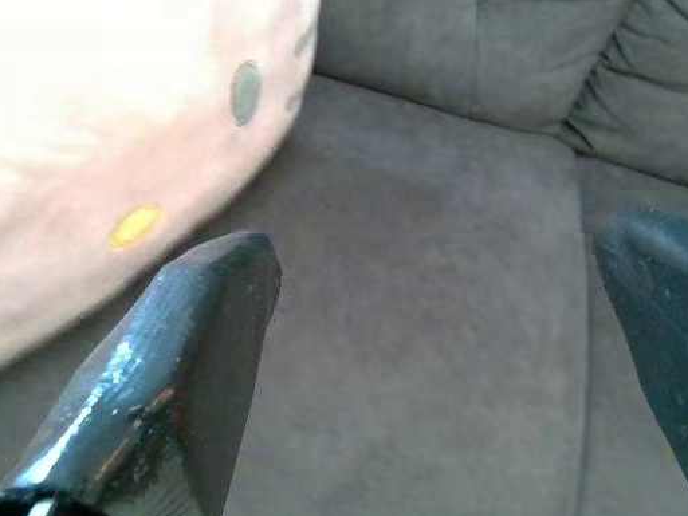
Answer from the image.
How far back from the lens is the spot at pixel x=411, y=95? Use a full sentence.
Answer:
In this image, the depth of the spot at pixel x=411, y=95 is roughly 557 millimeters.
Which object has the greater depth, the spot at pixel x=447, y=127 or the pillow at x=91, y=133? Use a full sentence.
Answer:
Of the spot at pixel x=447, y=127 and the pillow at x=91, y=133, the camera is farther from the spot at pixel x=447, y=127.
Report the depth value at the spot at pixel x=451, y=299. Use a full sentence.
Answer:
In this image, the depth of the spot at pixel x=451, y=299 is roughly 436 millimeters.
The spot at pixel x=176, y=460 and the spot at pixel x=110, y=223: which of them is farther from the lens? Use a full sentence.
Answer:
Comparing how far the spot at pixel x=176, y=460 and the spot at pixel x=110, y=223 are from the camera, the farther is the spot at pixel x=110, y=223.
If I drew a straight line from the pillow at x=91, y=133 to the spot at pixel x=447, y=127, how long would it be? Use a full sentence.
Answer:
The real-world distance between the pillow at x=91, y=133 and the spot at pixel x=447, y=127 is approximately 375 millimeters.
